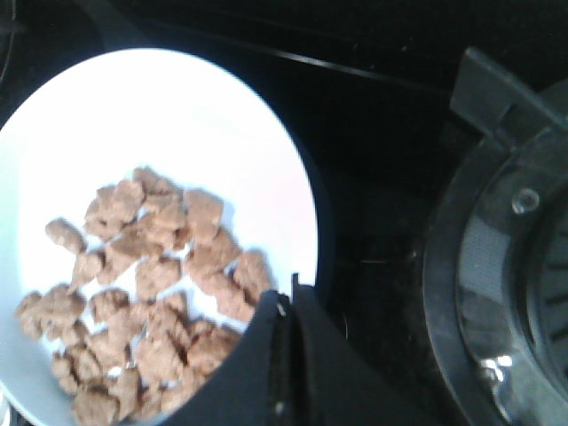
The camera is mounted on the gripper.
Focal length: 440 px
### What depth does the camera see the meat at <142, 266> at?
8.3 inches

### Please identify which of the plate at <177, 123> and the spot at <324, 368> is nearest the camera.
the spot at <324, 368>

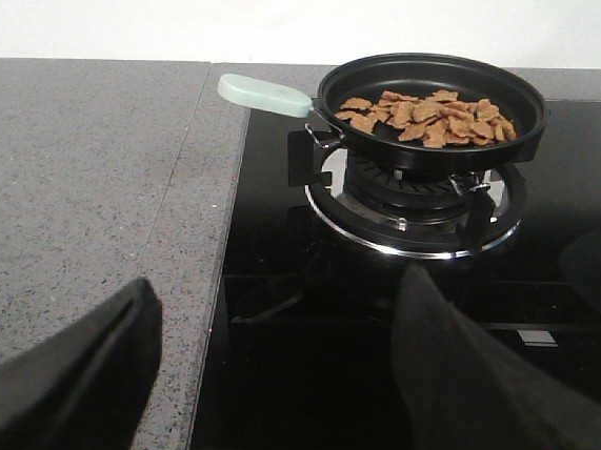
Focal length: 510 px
### What depth does the camera see the spot at <565, 435> at?
2.7 inches

### Please identify which of the spot at <217, 165> and the spot at <186, 227> is nearest the camera.
the spot at <186, 227>

